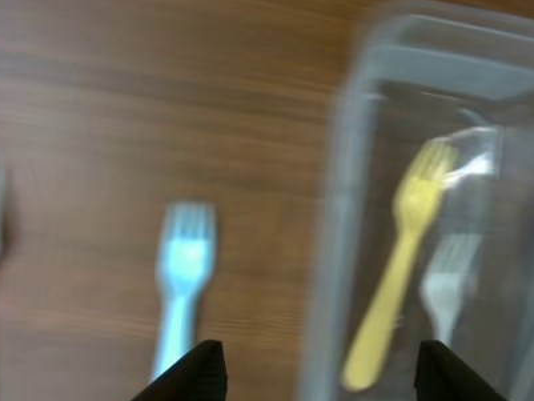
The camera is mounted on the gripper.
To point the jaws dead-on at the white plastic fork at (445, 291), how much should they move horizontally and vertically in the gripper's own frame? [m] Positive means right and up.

[0.078, -0.101]

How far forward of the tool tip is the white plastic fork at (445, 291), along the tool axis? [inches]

6.3

